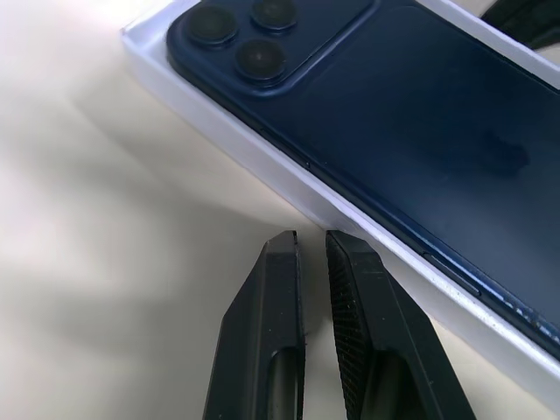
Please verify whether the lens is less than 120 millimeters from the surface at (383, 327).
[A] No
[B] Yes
[B] Yes
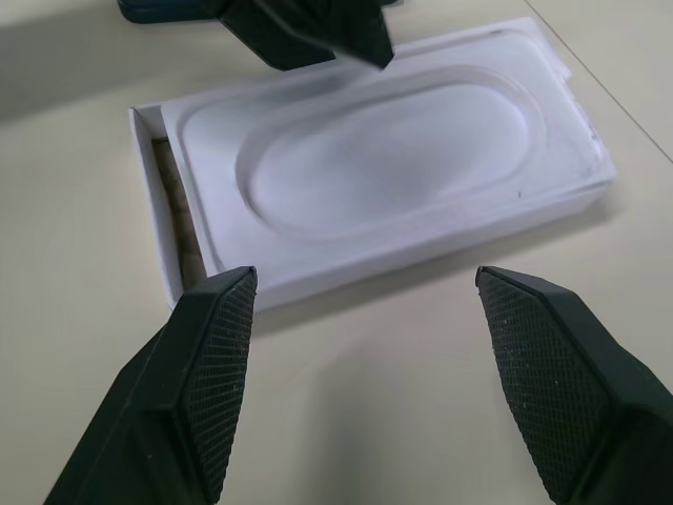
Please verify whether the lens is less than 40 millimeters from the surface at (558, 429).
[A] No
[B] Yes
[A] No
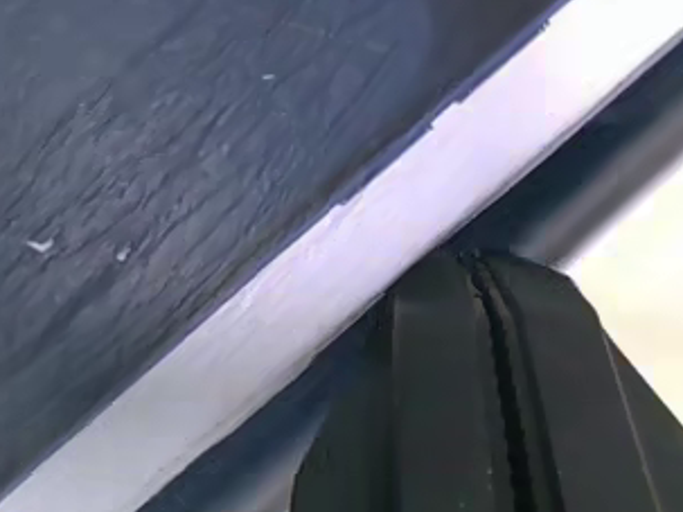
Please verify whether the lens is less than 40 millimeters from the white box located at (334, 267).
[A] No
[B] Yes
[A] No
